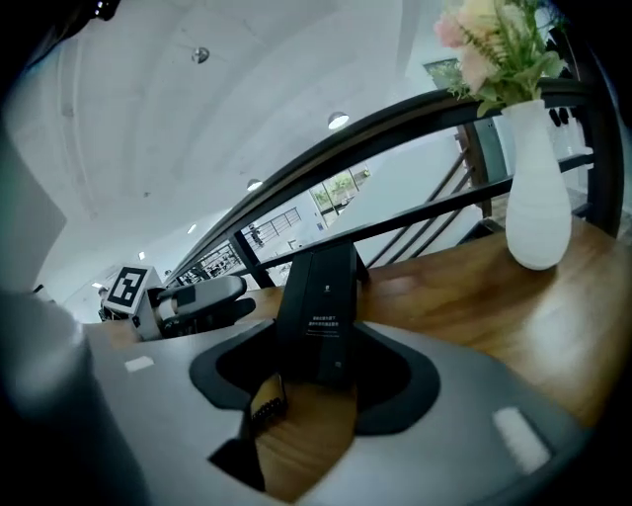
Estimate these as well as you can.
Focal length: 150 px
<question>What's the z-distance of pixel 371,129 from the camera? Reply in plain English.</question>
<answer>Pixel 371,129 is at a depth of 27.3 centimetres.</answer>
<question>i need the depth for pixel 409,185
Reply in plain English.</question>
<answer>The estimated depth of pixel 409,185 from the camera is 155.5 centimetres.</answer>
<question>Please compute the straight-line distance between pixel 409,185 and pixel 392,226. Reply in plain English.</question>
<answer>The distance from pixel 409,185 to pixel 392,226 is 165.9 centimetres.</answer>
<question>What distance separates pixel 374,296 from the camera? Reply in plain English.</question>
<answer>The distance between the lens and pixel 374,296 is 29.2 centimetres.</answer>
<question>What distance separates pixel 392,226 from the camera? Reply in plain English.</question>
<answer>In camera coordinates, pixel 392,226 has a depth of 39.0 centimetres.</answer>
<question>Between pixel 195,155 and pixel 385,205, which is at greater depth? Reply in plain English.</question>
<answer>Comparing pixel 385,205 and pixel 195,155, the more distant object is pixel 195,155.</answer>
